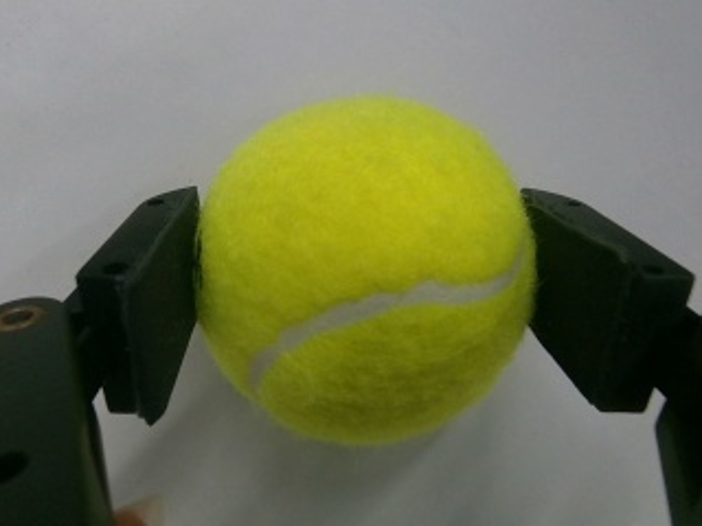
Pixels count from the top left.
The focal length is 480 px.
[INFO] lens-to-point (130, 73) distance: 142 mm
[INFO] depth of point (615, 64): 187 mm
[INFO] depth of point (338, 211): 80 mm
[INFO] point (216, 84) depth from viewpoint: 146 mm
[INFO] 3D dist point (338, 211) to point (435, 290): 21 mm
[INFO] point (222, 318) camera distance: 90 mm
